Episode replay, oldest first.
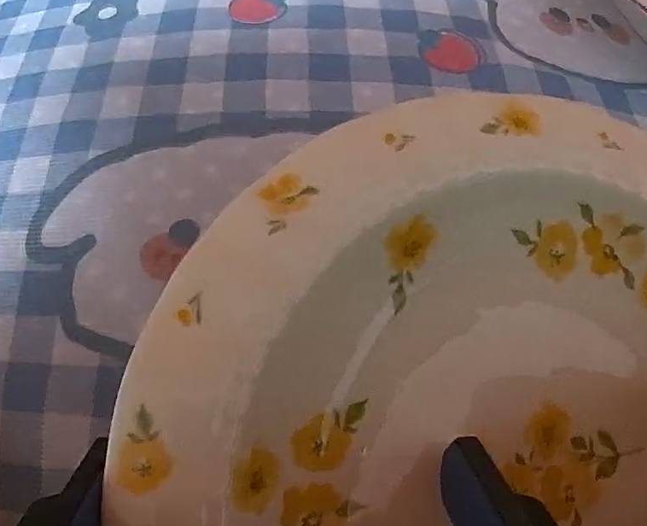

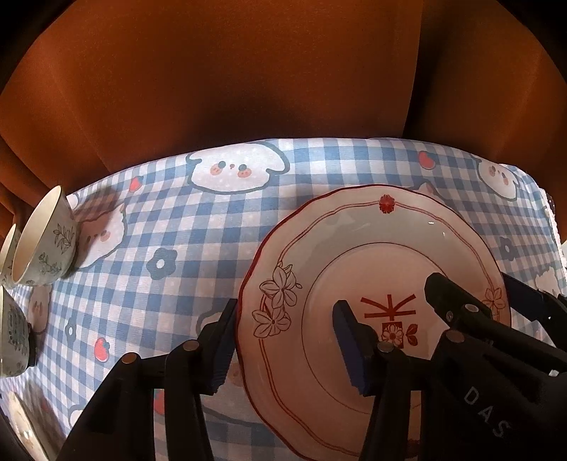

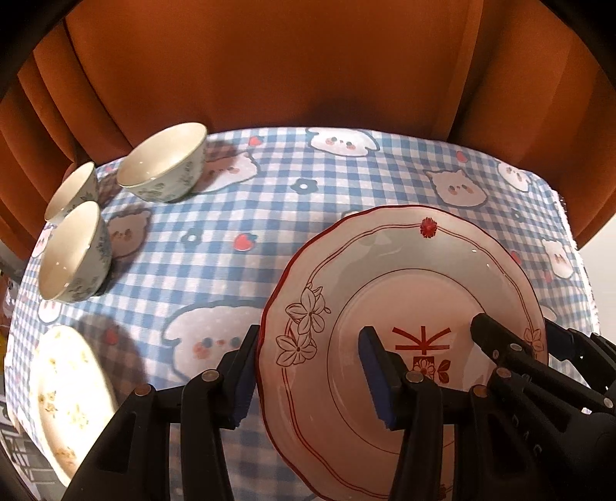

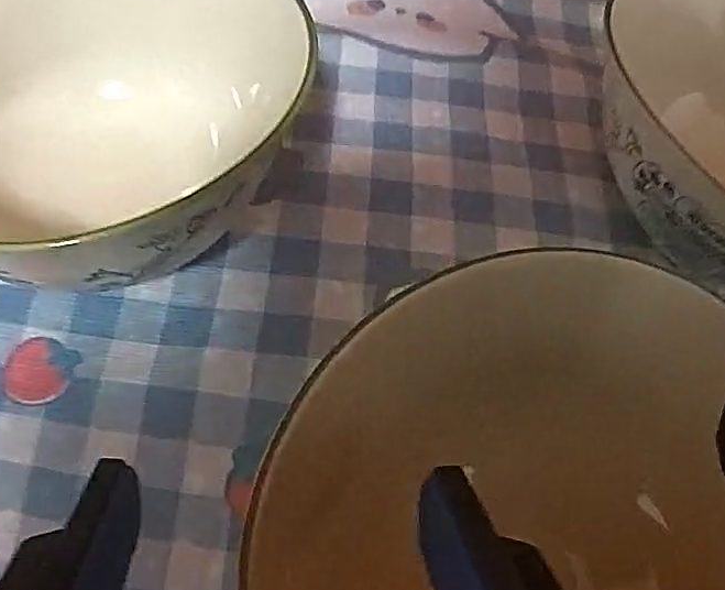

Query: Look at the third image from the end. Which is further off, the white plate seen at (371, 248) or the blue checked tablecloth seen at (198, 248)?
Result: the blue checked tablecloth
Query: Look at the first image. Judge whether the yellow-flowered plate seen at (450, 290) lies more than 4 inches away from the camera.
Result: yes
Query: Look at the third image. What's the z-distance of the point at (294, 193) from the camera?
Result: 11 inches
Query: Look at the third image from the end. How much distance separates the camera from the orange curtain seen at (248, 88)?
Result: 6 inches
